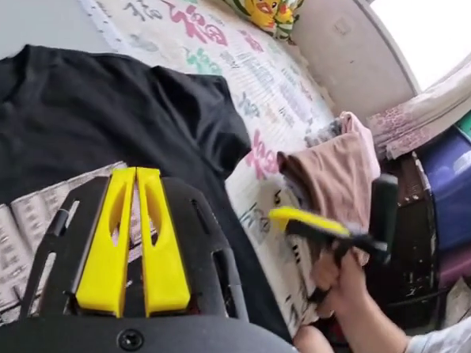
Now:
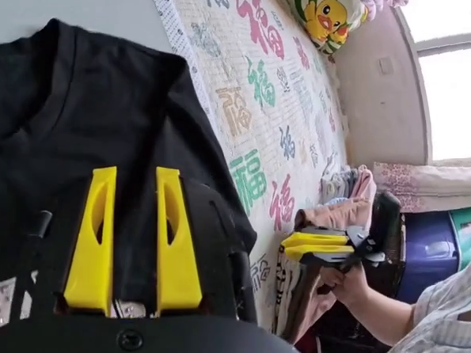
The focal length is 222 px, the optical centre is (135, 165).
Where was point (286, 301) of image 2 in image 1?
[305, 254]
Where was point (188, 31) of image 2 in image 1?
[126, 39]
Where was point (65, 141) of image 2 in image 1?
[38, 107]
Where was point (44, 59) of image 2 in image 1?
[20, 66]
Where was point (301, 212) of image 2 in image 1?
[281, 153]
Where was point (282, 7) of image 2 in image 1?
[224, 10]
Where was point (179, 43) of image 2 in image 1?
[119, 47]
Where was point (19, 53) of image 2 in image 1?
[5, 64]
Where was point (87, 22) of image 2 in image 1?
[48, 44]
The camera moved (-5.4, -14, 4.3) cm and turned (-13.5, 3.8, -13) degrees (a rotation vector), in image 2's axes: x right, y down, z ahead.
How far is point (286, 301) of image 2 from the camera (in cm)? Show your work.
In image 1: (305, 254)
Lens distortion: too large to triangulate
Depth by eye: about 36.5 cm
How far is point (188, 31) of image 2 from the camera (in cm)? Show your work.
In image 1: (126, 39)
Lens distortion: too large to triangulate
Depth by eye: about 28.9 cm
